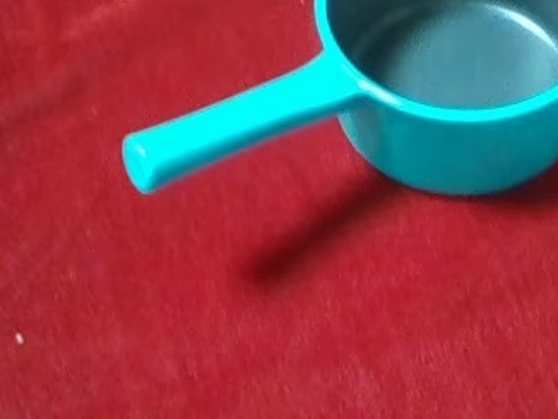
The depth at the point at (120, 17) is 18.6 inches.
Of the pair the point at (141, 171) and the point at (379, 281), the one farther out is the point at (379, 281).
From the viewpoint of this photo, the point at (225, 0) is 18.6 inches away.
